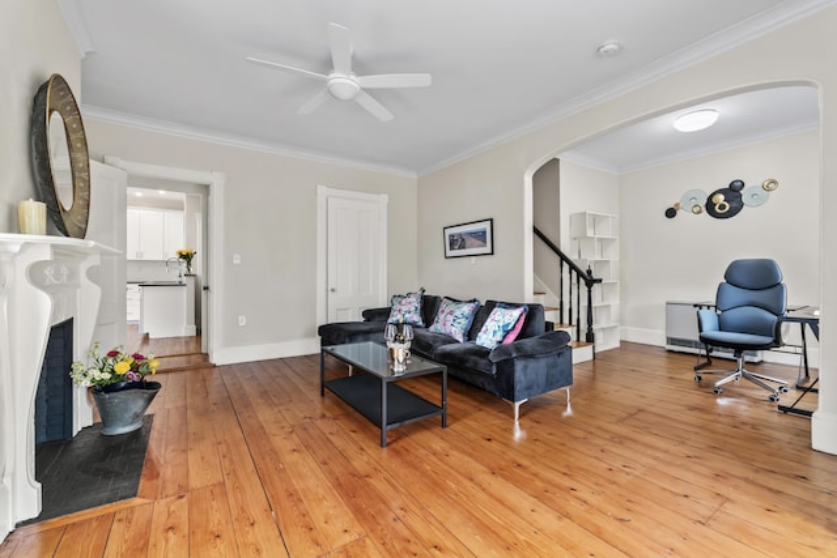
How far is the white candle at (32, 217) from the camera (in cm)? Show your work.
Endpoints: (31, 198), (31, 234)
Actual span ≈ 15.6 cm
Span in the image = 234 - 198 = 36 px
Focal length ≈ 380 px
Depth = focal length · actual span / span in the image = 380 · 15.6 / 36 = 164.7 cm
